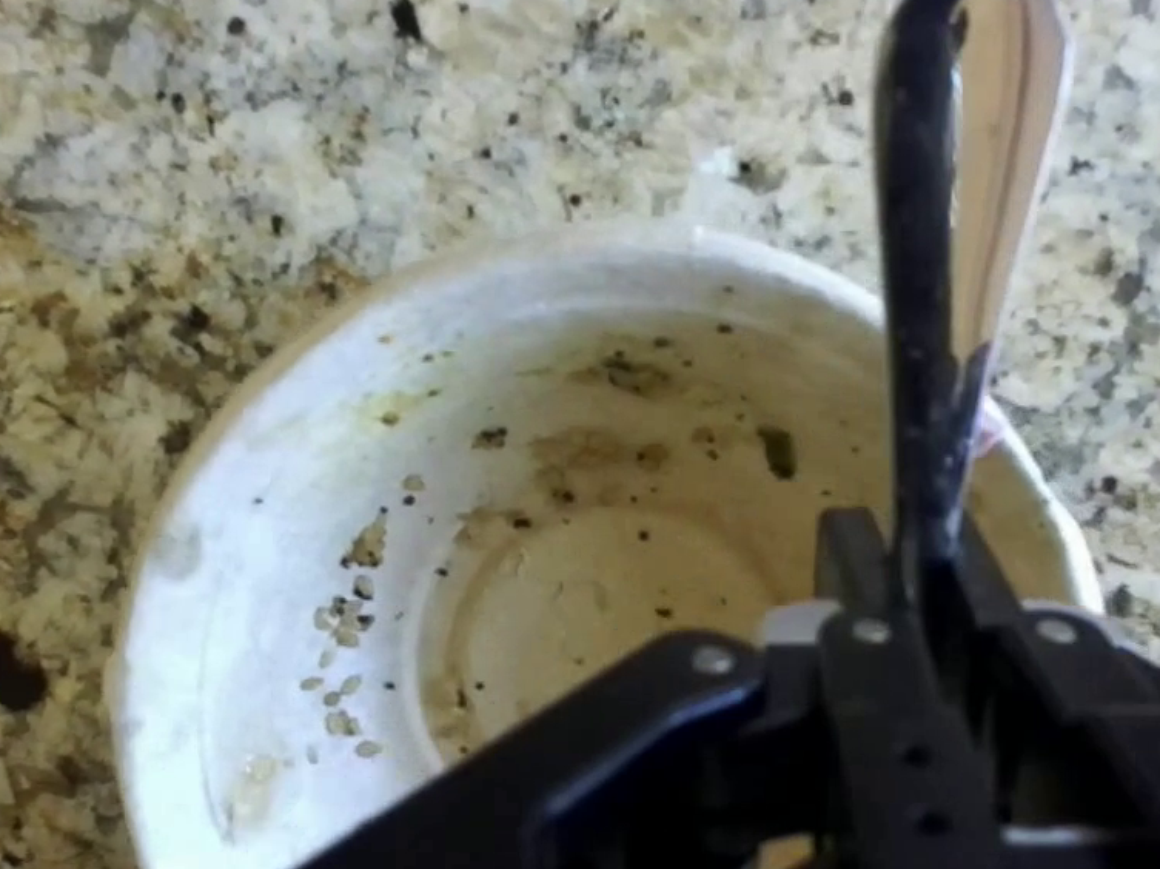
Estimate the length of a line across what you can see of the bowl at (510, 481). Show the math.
Physical size: about 17.6 cm
Edge pixels: (125, 803), (811, 263)
Apparent size = sqrt((811 - 125)^2 + (803 - 263)^2) = 873 px
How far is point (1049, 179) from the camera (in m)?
0.288
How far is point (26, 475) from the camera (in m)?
0.288
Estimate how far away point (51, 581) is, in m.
0.291
